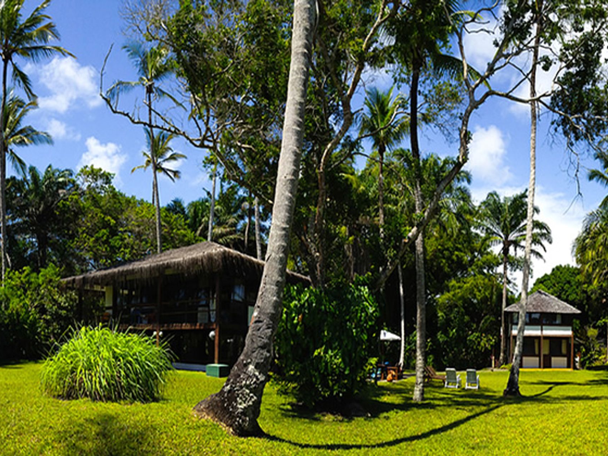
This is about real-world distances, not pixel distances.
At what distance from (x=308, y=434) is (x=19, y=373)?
9809 mm

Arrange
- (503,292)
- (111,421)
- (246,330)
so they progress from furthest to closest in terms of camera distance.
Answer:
(503,292) > (246,330) > (111,421)

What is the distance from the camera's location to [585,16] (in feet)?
49.1

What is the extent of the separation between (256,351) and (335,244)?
10751mm

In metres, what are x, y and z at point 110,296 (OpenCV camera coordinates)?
(-8.99, 3.19, 26.74)

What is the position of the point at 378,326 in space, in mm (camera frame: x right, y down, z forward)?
(1729, 2277, 13406)

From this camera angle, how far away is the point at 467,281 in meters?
35.8

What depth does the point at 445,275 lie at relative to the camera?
3697 centimetres

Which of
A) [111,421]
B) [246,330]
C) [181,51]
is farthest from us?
[246,330]

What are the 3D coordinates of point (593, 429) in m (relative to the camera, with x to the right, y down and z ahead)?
(5.19, 3.62, 10.47)

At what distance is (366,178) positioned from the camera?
34568mm

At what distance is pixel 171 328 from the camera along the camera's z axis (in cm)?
2167

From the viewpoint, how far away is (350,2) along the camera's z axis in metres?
14.3

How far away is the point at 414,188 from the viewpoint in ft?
55.9

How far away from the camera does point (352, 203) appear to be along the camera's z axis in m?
17.1

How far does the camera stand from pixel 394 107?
19.9 metres

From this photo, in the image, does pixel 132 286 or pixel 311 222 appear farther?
pixel 132 286

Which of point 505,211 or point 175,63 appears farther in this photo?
point 505,211

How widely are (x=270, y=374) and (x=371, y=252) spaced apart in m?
4.71

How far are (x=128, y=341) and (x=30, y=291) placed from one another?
16227mm

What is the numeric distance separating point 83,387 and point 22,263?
32500mm

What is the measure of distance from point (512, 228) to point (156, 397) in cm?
3276
